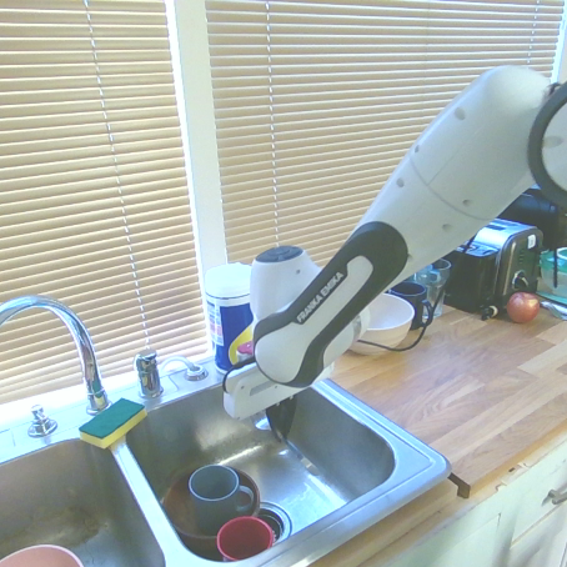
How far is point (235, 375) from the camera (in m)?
0.730
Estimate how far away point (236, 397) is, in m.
0.730
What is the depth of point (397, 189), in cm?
48.0
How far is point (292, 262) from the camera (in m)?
0.661
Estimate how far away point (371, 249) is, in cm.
48.0
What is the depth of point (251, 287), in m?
0.700
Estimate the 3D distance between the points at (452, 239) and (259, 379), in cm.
37.2
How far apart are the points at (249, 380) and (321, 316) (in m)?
0.235
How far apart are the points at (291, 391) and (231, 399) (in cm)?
11.2
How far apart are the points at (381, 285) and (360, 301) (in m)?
0.028
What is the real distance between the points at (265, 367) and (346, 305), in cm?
14.3
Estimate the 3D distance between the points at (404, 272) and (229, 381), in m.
0.339
